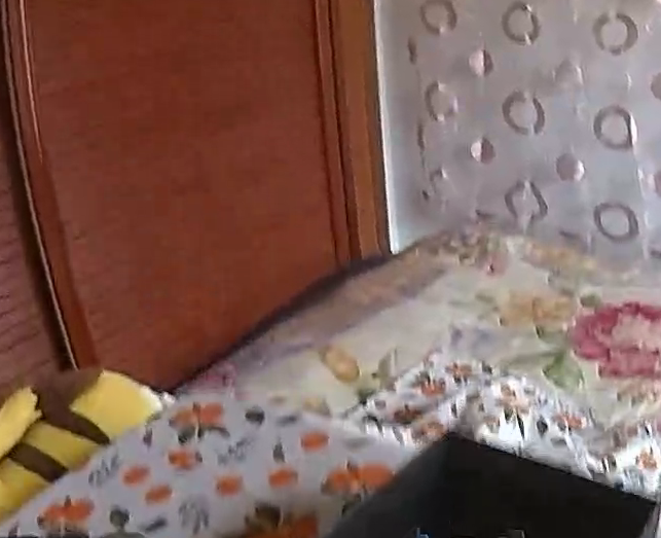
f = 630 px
**Report the depth value at the point at [518, 147].**
about 214 centimetres

**Tell me if the point at [466, 246] is farther away than the point at [482, 72]. Return a boolean.**
false

**please estimate depth for the point at [474, 253]**
about 144 centimetres

